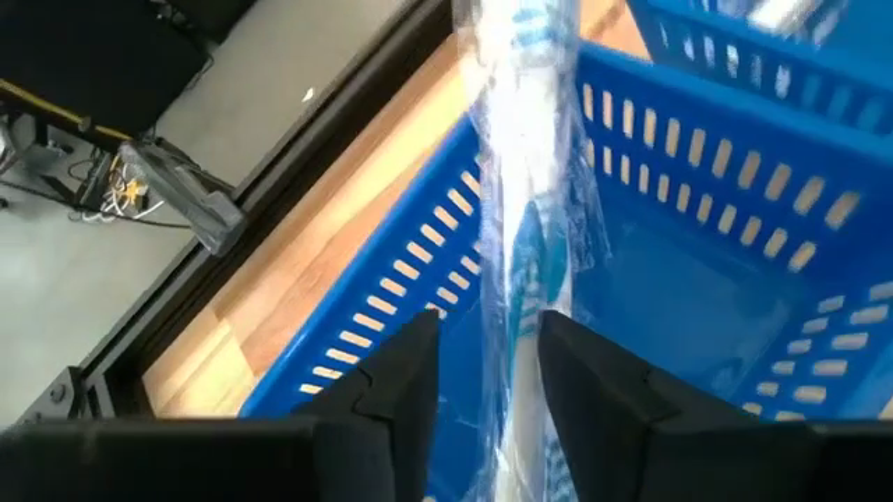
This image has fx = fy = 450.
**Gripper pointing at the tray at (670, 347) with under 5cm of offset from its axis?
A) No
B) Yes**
A

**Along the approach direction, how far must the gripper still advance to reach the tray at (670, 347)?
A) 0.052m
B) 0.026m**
B

